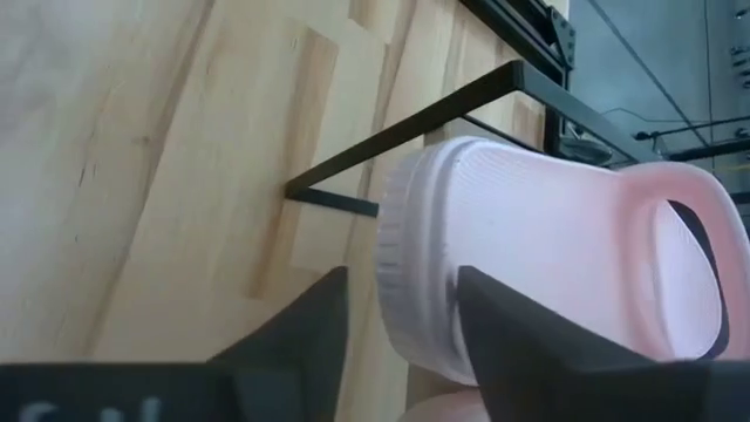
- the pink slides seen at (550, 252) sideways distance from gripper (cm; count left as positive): -5.3
